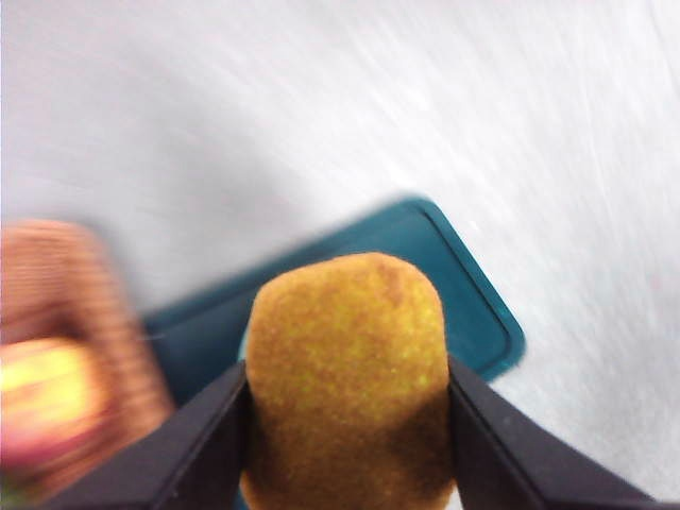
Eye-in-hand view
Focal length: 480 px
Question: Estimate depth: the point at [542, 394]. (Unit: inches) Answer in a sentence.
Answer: Looking through the camera, the point at [542, 394] is about 14.7 in away.

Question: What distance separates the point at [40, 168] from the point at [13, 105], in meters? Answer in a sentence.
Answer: In the real scene, the point at [40, 168] and the point at [13, 105] are separated by 0.064 m, point to point.

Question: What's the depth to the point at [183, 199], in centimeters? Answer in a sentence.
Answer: The estimated depth of the point at [183, 199] from the camera is 38.8 cm.

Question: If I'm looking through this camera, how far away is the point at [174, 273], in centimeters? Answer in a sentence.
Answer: The point at [174, 273] sits 36.5 cm from the camera.

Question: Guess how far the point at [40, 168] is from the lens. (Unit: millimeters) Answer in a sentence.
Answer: The estimated depth of the point at [40, 168] from the camera is 378 mm.

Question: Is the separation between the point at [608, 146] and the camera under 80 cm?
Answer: yes

